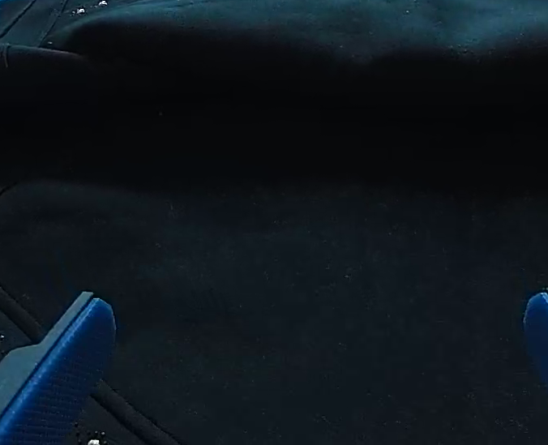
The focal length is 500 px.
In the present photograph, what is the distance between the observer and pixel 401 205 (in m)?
0.184

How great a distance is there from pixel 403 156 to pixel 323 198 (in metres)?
0.037

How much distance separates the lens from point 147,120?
218mm

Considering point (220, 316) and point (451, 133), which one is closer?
point (220, 316)

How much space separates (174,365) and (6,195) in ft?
0.378

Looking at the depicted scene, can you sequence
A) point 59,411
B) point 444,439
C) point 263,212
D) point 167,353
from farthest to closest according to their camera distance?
point 263,212 > point 167,353 > point 444,439 > point 59,411

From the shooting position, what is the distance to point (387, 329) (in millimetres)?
160

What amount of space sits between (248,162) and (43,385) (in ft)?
0.442

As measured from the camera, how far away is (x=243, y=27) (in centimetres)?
20.3

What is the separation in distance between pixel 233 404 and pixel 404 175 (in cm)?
10.7

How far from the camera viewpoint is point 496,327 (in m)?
0.154

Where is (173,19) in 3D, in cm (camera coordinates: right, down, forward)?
(-4.6, -8.9, 20.7)

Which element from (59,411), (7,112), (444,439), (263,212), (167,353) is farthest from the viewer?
(7,112)

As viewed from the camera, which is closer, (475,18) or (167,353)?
(167,353)

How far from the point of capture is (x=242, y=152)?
0.204m

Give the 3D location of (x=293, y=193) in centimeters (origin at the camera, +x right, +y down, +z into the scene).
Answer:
(0.8, -1.1, 19.3)

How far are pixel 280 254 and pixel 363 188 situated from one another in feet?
0.137

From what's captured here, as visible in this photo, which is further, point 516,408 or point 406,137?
point 406,137

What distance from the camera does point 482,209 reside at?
0.178m

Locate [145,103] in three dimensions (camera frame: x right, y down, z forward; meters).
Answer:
(-0.059, -0.053, 0.218)

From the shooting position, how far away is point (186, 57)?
206 mm

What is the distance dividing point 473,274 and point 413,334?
0.032 metres

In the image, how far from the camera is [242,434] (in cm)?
14.5
